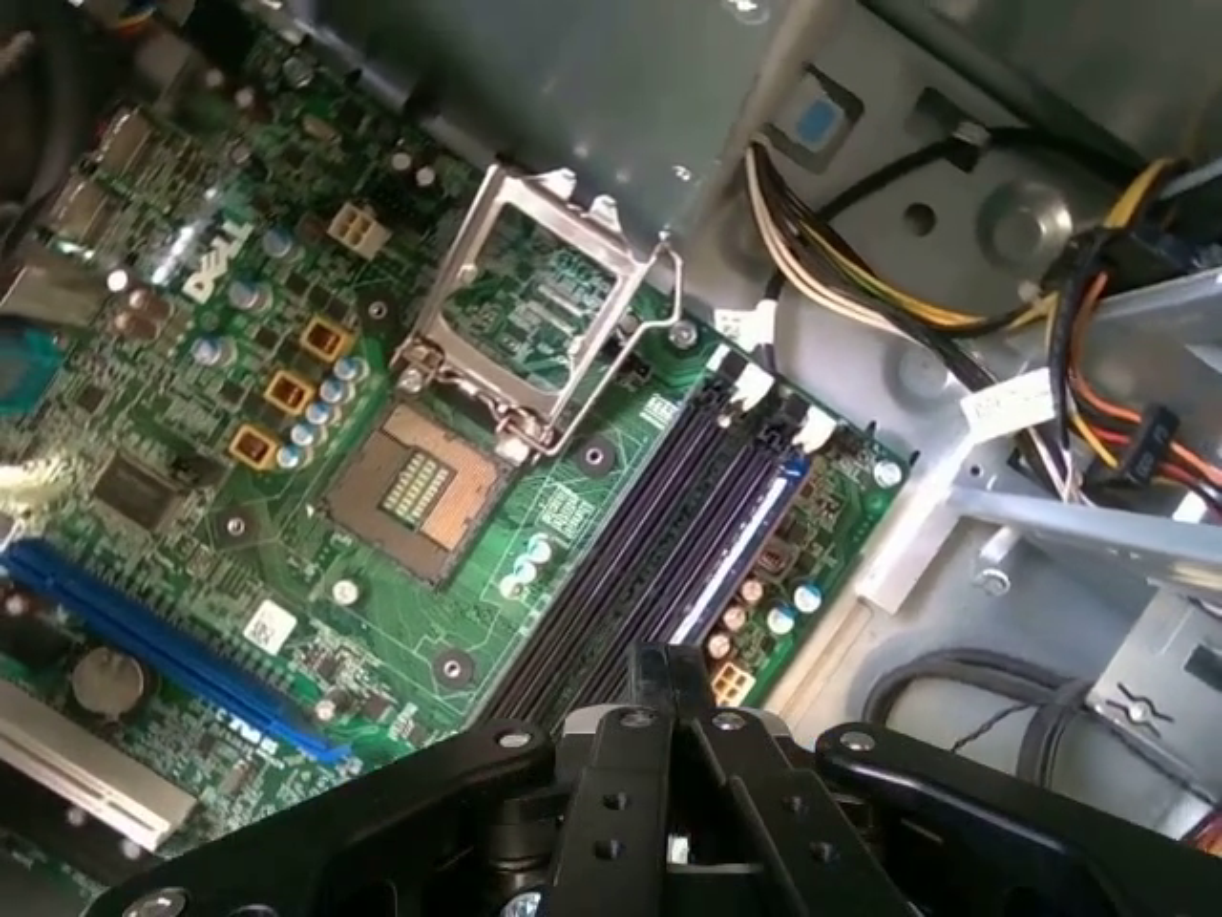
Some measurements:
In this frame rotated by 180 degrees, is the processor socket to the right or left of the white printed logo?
left
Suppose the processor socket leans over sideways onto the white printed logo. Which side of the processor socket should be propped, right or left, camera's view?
left
